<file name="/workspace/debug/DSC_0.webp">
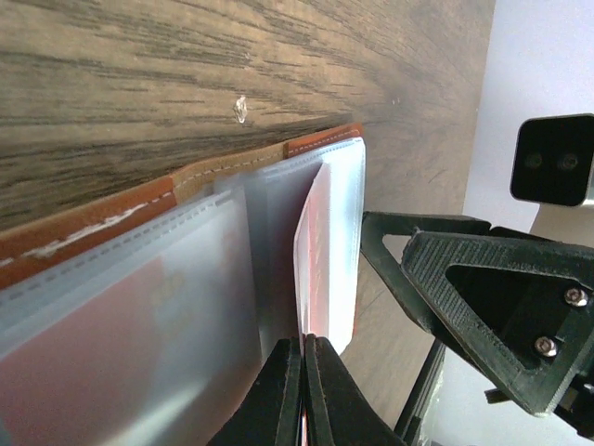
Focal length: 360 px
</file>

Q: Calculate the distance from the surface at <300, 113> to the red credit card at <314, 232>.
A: approximately 3.9 centimetres
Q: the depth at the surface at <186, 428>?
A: approximately 8.6 centimetres
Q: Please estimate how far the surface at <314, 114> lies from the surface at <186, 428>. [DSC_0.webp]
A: approximately 9.9 centimetres
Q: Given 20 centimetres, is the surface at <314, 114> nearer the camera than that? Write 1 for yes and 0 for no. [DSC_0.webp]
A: 1
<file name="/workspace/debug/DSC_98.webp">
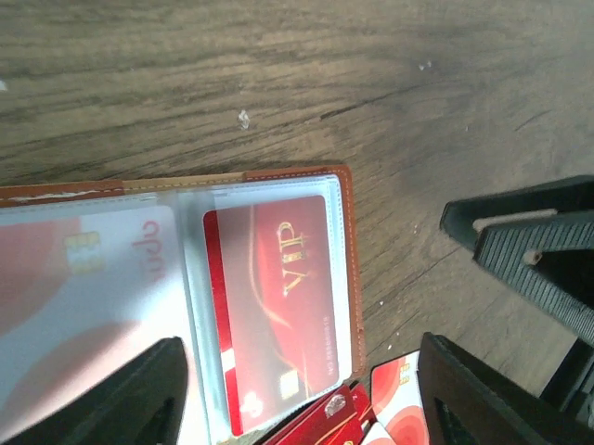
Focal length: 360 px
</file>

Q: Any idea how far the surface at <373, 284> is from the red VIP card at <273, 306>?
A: approximately 6.9 centimetres
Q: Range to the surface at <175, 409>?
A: approximately 8.9 centimetres
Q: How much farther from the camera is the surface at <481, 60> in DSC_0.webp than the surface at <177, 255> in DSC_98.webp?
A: 29.9 centimetres
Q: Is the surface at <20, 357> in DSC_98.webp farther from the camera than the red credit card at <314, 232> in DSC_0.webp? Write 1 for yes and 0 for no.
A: 0
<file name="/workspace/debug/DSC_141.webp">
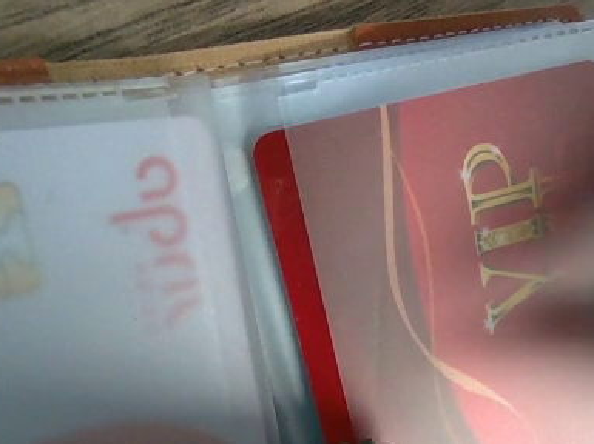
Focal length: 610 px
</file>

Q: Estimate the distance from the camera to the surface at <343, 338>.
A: approximately 8.9 centimetres
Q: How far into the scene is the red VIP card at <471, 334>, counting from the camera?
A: approximately 9.3 centimetres
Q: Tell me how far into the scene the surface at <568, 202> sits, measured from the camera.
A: approximately 9.2 centimetres
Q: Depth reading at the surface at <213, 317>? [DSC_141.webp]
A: approximately 7.6 centimetres
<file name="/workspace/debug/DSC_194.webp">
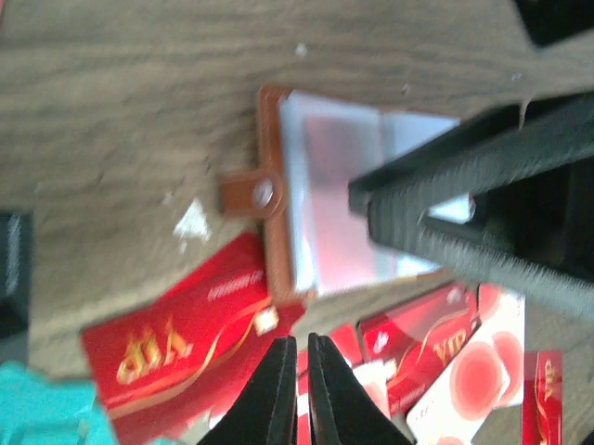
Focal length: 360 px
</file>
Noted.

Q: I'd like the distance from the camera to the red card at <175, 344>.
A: approximately 15.8 centimetres
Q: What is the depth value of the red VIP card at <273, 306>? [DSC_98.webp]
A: approximately 14.1 centimetres
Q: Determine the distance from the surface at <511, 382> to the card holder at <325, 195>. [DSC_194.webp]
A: approximately 20.9 centimetres
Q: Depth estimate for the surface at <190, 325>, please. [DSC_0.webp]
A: approximately 8.1 centimetres
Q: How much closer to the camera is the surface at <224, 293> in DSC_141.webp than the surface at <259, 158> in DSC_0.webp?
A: 2.2 centimetres
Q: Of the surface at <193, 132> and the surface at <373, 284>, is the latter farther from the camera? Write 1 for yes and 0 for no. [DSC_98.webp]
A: 1
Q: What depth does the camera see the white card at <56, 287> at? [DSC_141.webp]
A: approximately 6.6 centimetres
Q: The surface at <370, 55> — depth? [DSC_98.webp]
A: approximately 17.9 centimetres
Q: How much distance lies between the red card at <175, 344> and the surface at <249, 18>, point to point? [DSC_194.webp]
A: approximately 16.3 centimetres
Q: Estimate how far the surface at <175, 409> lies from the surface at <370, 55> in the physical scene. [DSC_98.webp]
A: approximately 17.2 centimetres
